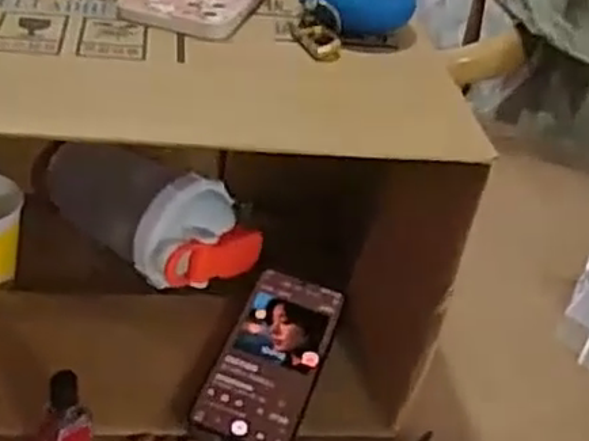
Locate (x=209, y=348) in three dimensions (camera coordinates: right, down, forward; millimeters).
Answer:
(-64, 96, 640)

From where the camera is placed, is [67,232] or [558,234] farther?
[558,234]

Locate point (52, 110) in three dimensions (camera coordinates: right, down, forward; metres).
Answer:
(-0.134, -0.061, 0.463)

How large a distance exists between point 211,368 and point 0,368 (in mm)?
149

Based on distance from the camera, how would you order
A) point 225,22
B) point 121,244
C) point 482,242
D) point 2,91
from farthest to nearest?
point 482,242 → point 121,244 → point 225,22 → point 2,91

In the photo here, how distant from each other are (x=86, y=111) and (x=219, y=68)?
0.101 meters

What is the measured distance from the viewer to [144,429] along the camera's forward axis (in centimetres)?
59.1

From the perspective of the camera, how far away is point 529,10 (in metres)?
1.123

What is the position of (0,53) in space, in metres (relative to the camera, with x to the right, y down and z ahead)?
(-0.183, -0.104, 0.518)

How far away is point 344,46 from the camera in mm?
583

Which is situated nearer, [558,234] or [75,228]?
[75,228]

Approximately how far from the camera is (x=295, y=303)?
684 mm

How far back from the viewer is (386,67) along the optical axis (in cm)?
56.4

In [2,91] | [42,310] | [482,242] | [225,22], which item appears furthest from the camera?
[482,242]

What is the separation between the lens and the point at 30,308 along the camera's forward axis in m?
0.630

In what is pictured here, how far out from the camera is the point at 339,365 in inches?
25.41

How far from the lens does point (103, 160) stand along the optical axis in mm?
729

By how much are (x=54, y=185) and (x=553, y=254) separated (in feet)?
1.584

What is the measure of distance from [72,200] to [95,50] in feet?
0.795

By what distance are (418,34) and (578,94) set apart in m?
0.573

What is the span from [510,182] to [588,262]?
0.172 meters

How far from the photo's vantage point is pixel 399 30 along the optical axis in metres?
0.602

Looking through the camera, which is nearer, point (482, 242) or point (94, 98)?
point (94, 98)
